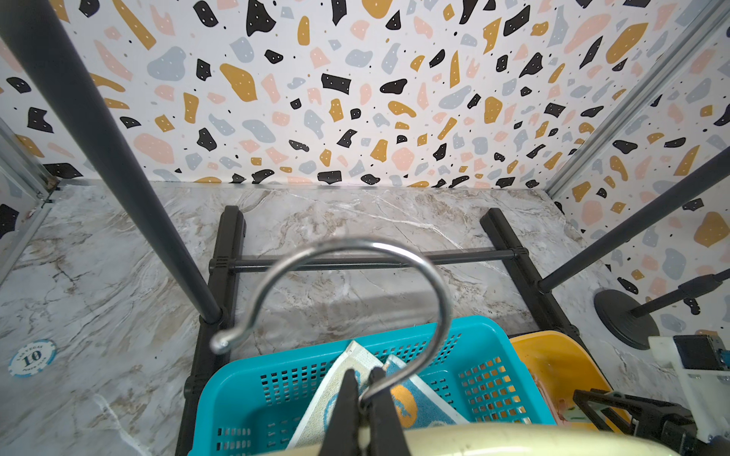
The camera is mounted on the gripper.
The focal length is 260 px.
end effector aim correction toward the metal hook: Right: 18 millimetres / up: 10 millimetres.
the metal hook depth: 89 millimetres.
